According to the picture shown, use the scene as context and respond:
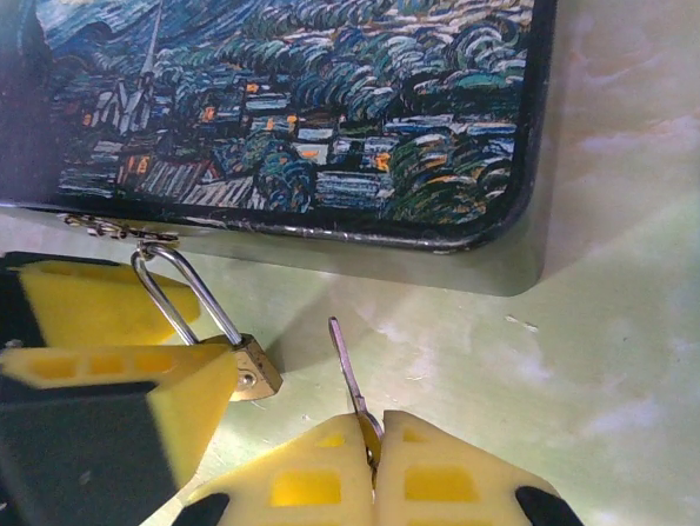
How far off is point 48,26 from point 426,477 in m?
0.18

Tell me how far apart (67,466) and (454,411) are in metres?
0.11

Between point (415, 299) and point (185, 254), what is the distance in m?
0.12

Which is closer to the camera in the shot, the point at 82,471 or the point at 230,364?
the point at 82,471

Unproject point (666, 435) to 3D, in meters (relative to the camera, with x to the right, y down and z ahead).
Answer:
(0.092, 0.050, 0.129)

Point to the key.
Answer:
[350,365]

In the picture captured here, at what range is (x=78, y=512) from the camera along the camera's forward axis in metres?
0.11

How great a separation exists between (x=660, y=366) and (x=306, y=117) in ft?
0.41

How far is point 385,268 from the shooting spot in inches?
5.16

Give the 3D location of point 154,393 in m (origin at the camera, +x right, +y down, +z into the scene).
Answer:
(-0.049, 0.033, 0.117)

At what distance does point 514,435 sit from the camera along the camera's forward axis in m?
0.15

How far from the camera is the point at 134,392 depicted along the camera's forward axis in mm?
116

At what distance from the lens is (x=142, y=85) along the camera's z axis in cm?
12.6

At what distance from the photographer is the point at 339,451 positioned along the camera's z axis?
76 mm

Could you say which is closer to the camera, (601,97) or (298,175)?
(298,175)

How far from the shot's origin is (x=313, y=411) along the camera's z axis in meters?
0.18

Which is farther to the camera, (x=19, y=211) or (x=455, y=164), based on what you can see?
(x=19, y=211)

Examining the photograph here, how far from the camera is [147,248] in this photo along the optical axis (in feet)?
0.50
